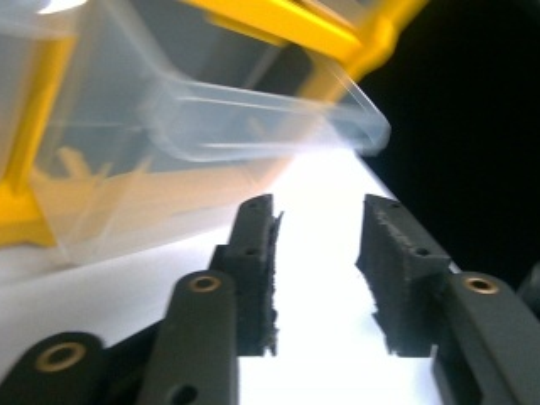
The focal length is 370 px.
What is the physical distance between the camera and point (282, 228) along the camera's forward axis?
246 millimetres

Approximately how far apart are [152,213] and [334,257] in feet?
0.45

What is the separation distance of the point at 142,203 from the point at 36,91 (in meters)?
0.07

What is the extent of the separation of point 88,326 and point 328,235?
17.5 cm

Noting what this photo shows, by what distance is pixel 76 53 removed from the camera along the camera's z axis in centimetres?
9.7

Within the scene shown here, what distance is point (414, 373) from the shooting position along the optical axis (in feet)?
0.76

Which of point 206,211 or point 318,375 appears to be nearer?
point 318,375

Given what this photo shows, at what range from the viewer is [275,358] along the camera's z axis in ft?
0.59

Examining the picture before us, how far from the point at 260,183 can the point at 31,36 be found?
15.1cm

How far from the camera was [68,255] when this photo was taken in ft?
0.50

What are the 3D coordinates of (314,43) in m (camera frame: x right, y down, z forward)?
(0.019, -0.066, 0.152)

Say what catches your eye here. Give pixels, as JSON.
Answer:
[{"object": "clear plastic drawer", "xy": [208, 127]}]

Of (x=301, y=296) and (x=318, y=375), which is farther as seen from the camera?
(x=301, y=296)

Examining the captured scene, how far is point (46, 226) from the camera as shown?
0.14 m

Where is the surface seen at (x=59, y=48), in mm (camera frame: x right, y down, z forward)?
(-53, -39, 94)

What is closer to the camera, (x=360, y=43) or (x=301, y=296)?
(x=360, y=43)

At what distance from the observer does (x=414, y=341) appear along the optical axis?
7.9cm

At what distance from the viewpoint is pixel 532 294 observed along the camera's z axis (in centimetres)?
20.0
